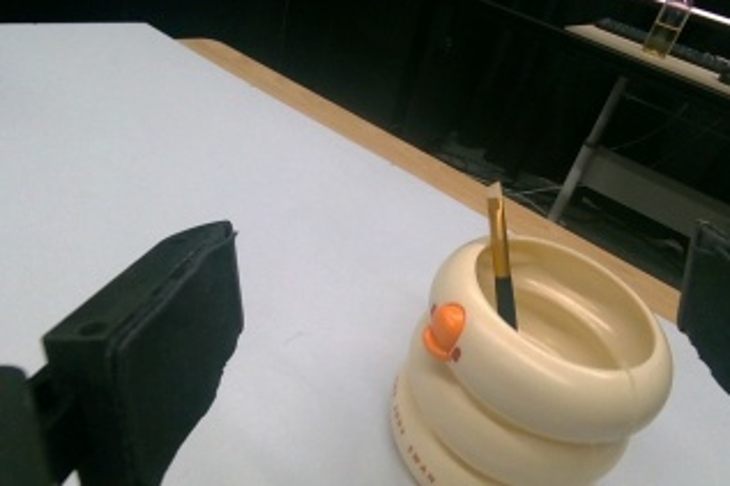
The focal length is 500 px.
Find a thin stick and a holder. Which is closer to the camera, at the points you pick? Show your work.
Thin stick: pixel (498, 263), depth ≈ 22.1 cm
Holder: pixel (530, 376), depth ≈ 17.5 cm
Compare the depths: 17.5 < 22.1
Closer to the camera: holder
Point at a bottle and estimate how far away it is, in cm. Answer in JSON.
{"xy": [673, 12], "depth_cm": 120.3}
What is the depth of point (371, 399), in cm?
26.0
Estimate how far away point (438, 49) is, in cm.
160.6
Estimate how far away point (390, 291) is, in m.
0.335
